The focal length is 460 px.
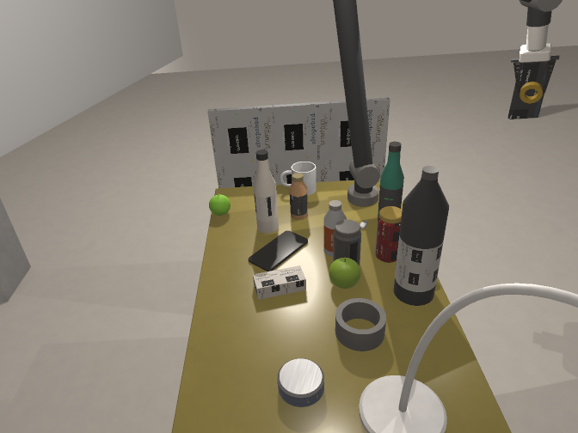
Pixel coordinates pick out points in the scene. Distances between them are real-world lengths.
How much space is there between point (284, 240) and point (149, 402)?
3.010 ft

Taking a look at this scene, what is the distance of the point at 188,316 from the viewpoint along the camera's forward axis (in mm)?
2046

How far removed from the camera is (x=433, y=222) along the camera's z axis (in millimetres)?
905

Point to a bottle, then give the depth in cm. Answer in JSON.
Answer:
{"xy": [265, 195], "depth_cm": 121.0}

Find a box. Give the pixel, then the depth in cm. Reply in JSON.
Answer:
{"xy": [279, 282], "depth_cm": 105.4}

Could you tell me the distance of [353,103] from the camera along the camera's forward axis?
3.967 ft

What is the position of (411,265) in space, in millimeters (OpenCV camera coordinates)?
(253, 102, 971)

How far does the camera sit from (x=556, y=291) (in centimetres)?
52.1

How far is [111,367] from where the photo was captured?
1.827 metres

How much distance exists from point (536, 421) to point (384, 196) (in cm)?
99.5

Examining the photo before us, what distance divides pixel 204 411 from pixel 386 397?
322mm

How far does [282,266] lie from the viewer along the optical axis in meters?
1.153

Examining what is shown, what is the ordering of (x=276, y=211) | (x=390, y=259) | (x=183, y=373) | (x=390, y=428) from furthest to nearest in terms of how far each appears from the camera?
(x=276, y=211)
(x=390, y=259)
(x=183, y=373)
(x=390, y=428)

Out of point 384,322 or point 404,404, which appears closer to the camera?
point 404,404

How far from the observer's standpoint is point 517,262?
226.9 centimetres

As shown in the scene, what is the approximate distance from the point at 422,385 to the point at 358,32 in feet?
2.617

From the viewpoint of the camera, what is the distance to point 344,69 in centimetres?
116.7

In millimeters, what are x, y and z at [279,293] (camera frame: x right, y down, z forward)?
(-23, 176, 1062)

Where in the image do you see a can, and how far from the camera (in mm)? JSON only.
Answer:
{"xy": [300, 382], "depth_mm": 827}
